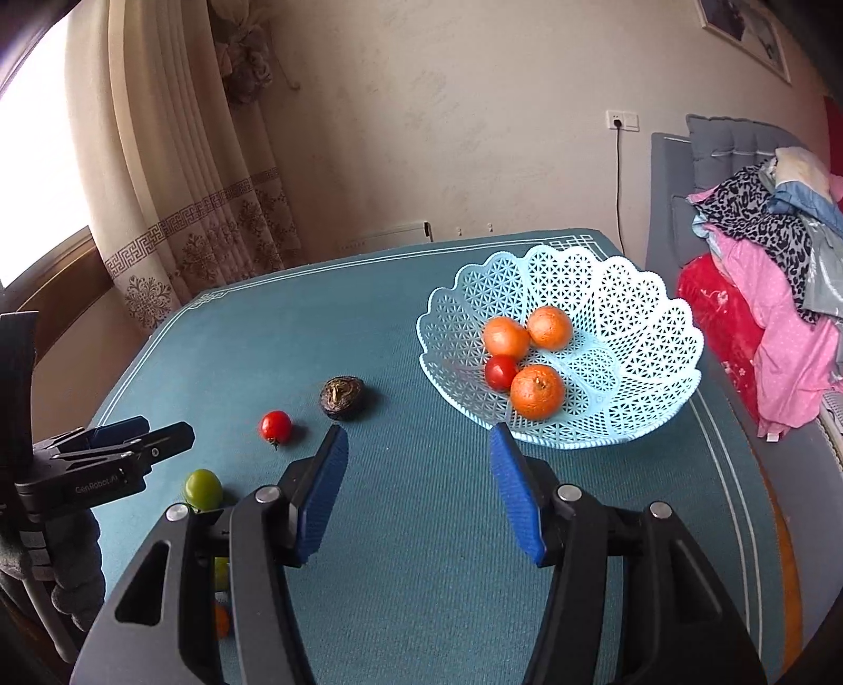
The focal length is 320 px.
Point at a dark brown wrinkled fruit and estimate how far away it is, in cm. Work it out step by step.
Pixel: (341, 398)
Opposite edges: (342, 376), (342, 419)
Apparent size = 419 - 376 = 43 px
Real size: about 3.6 cm
Distance = focal length * real size / apparent size = 320 * 3.6 / 43 = 26.8 cm
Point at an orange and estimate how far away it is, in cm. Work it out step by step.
Pixel: (537, 393)
Opposite edges: (514, 409), (559, 375)
Apparent size = sqrt((559 - 514)^2 + (409 - 375)^2) = 56 px
Real size: about 3.8 cm
Distance = focal length * real size / apparent size = 320 * 3.8 / 56 = 21.7 cm
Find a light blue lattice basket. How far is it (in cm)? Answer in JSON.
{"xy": [627, 364], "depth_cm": 22.9}
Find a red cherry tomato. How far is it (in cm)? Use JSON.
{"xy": [276, 427], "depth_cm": 24.1}
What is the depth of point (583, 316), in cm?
28.0
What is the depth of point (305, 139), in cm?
112.5
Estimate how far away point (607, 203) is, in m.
1.234
